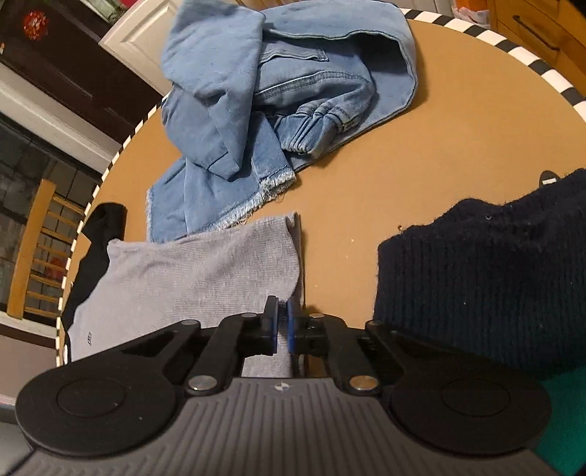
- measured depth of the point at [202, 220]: 23.7 cm
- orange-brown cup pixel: not in this picture
